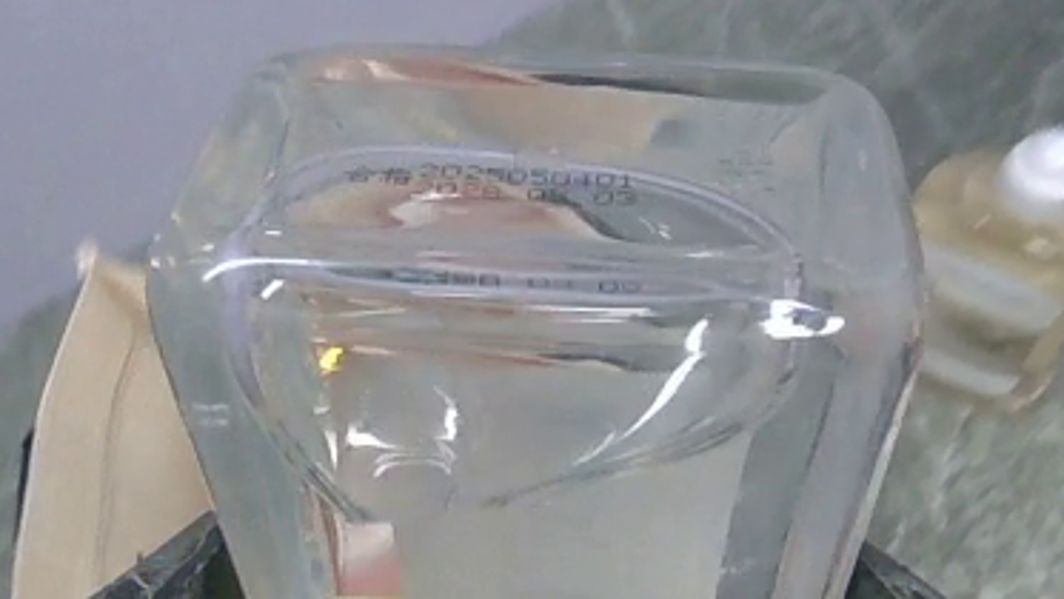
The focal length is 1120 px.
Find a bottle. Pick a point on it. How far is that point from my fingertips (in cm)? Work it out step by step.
Where the fingertips would meet: pixel (565, 542), depth ≈ 14.9 cm
Bottle: pixel (537, 343), depth ≈ 9.4 cm
Ahead = object depth − fingertip depth = 9.4 − 14.9 = -5.5 cm
Right of the fingertips ≈ -0.3 cm
Down from the fingertips ≈ -2.4 cm
Distance = √(ahead² + right² + down²) = √((-5.5)² + (-0.3)² + (-2.4)²) = 6.0 cm
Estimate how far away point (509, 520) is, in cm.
10.8
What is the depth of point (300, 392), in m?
0.099
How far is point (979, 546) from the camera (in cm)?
55.3
